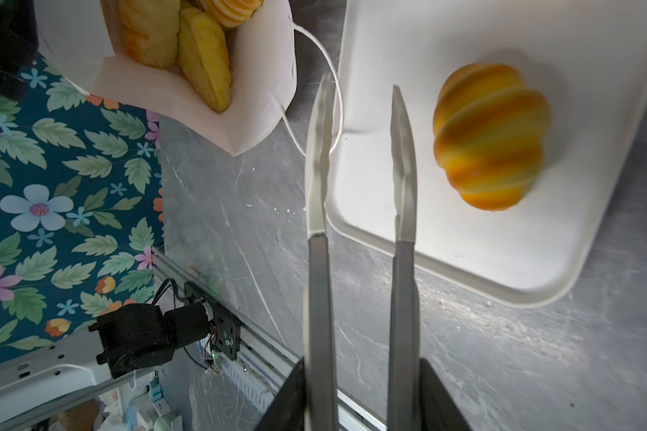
Measured horizontally, which side edge of the photo is a longer distance from the paper bag @ (77, 26): left or right?
=> right
To keep a napkin apart from the white tray @ (587, 50), which side of the photo, right or left, should it be placed on?
=> left
